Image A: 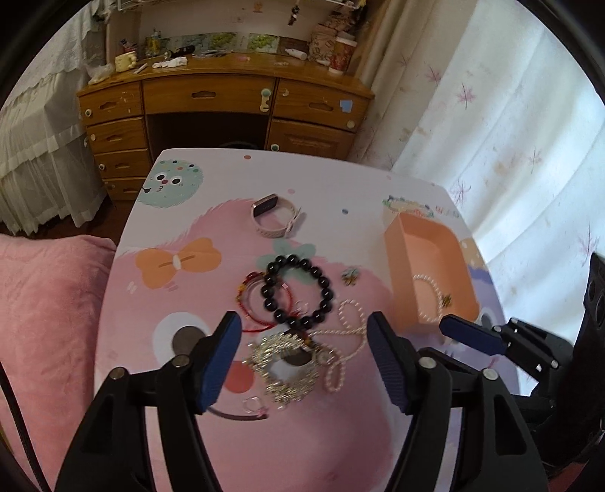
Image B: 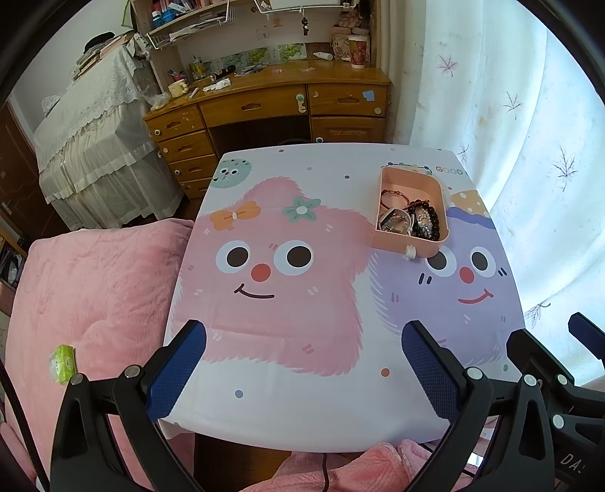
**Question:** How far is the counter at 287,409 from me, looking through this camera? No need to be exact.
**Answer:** 28cm

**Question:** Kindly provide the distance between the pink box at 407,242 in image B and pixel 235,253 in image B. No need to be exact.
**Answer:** 30cm

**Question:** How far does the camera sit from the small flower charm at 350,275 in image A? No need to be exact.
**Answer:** 29cm

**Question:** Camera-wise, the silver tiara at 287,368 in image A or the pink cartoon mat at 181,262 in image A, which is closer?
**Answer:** the silver tiara

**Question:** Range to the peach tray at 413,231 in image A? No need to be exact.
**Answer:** 36cm

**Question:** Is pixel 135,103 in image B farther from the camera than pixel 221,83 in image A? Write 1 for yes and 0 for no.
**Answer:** 1

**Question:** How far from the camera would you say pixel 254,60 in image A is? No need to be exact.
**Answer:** 65cm

